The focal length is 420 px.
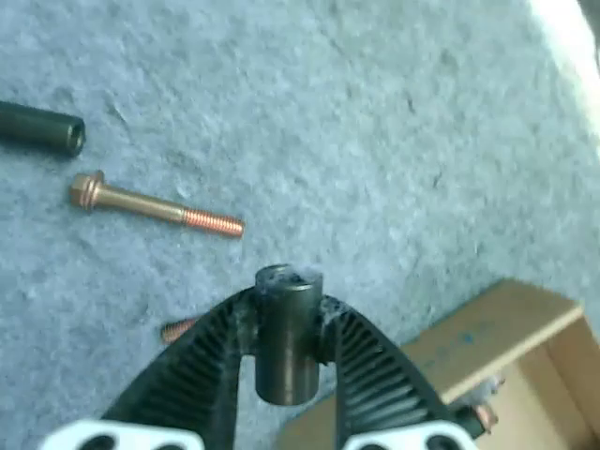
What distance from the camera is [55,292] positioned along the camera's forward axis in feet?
0.632

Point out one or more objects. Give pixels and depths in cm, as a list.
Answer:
- box (487, 347): 19.0 cm
- loose black sleeve (41, 127): 17.0 cm
- loose copper bolt (154, 205): 18.8 cm

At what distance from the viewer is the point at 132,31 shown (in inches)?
7.27

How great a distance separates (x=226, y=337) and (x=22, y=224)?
0.460 feet

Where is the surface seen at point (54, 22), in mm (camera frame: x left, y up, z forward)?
(108, 86, 178)

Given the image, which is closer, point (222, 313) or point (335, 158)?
point (222, 313)

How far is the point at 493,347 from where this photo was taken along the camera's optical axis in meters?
0.188

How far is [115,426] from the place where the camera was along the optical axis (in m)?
0.071

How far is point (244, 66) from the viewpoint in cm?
19.5

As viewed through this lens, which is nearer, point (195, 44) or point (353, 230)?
point (195, 44)

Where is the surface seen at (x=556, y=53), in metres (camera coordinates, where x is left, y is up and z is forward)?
(-0.131, 0.091, 0.225)

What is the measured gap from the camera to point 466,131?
0.220 m

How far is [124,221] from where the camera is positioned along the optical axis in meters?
0.194

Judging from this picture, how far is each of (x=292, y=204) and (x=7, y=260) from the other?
130mm

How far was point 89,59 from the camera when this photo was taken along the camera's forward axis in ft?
0.599

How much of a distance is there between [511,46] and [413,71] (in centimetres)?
5.6

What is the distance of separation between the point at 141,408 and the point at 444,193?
7.21 inches
